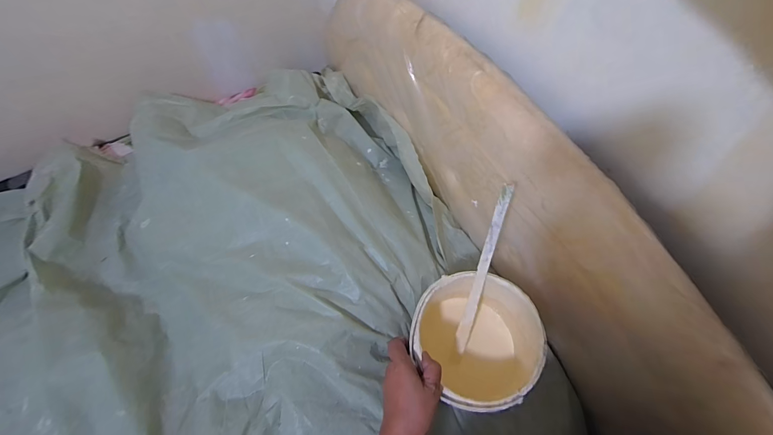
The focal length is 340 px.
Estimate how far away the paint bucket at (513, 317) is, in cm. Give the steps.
Edge pixels: (475, 271), (475, 412)
Physical span ~ 22.0 cm
Span in pixels = 412 - 271 = 141 px
Depth = focal length * physical span / span in pixels = 340 * 22.0 / 141 = 53.0 cm
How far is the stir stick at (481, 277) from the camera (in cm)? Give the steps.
Edge pixels: (508, 184), (458, 351)
Physical span ~ 25.9 cm
Span in pixels = sqrt((508 - 458)**2 + (351 - 184)**2) = 174 px
Depth = focal length * physical span / span in pixels = 340 * 25.9 / 174 = 50.6 cm
